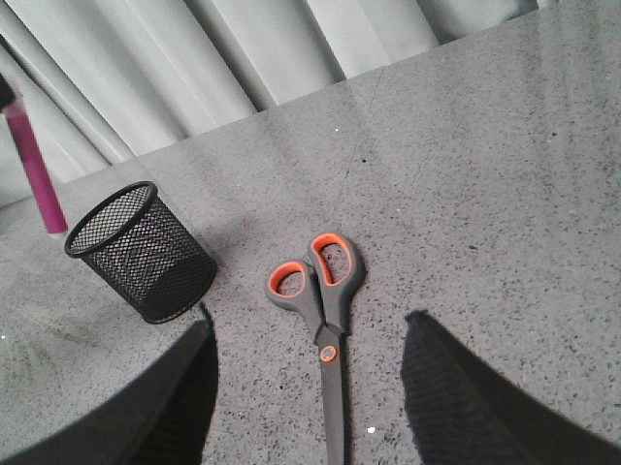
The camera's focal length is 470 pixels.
The arm sets a ruler down so it separates the scissors located at (322, 299) from the pink pen located at (12, 106). Which side of the ruler is the scissors located at (322, 299) on in the image, left or right?
a) right b) left
a)

If the robot shifts sideways to the camera's right, does it go away from or toward the pink pen located at (12, 106)?
a) away from b) toward
a)

